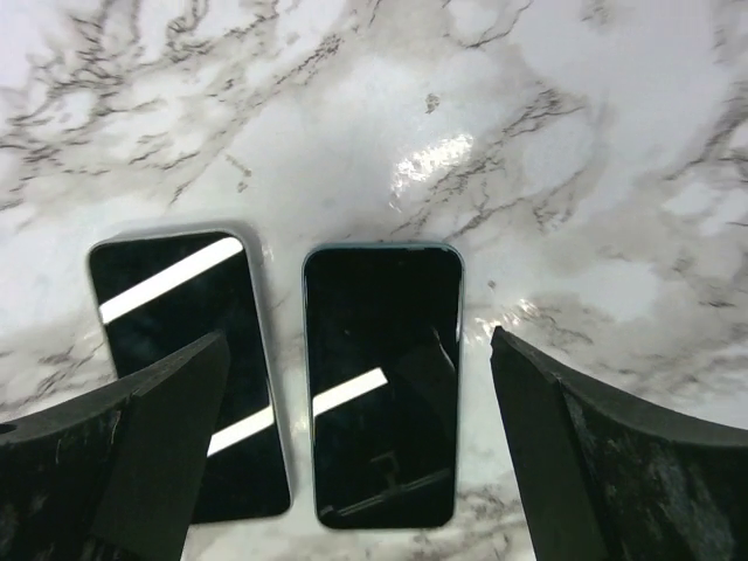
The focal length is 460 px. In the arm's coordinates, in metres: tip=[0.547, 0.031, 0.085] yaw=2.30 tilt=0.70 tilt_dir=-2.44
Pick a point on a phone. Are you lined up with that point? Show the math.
Phone: at (382, 303)
Going straight down, the gripper lands at: (360, 306)
Error right in the image ≈ 0.010 m
Error up in the image ≈ 0.002 m
Image right, in the arm's axes = (cos(yaw), sin(yaw)) = (cos(2.30), sin(2.30)) = (-0.666, 0.746)
Image up, in the arm's axes = (-sin(yaw), cos(yaw)) = (-0.746, -0.666)
Move = error right × image right + error up × image up = 0.010 × (-0.666, 0.746) + 0.002 × (-0.746, -0.666) = (-0.008, 0.006) m
Goal = tip + move = (0.547, 0.031) + (-0.008, 0.006) = (0.539, 0.037) m
Distance to move = √((-0.008)² + 0.006²) = 0.010 m
Lined up (within 0.02 m)? 0.010 < 0.02, so yes
